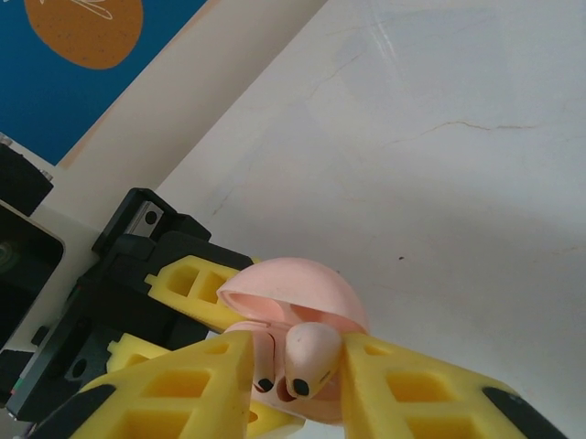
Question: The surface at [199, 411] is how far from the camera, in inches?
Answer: 2 in

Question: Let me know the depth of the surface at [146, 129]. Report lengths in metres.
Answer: 0.64 m

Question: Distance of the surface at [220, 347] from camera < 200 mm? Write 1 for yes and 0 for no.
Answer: 1

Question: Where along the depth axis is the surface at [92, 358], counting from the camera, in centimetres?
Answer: 12 cm

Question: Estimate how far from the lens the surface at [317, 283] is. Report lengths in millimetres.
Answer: 95 mm

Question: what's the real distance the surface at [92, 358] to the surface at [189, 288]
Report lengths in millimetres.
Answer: 39 mm

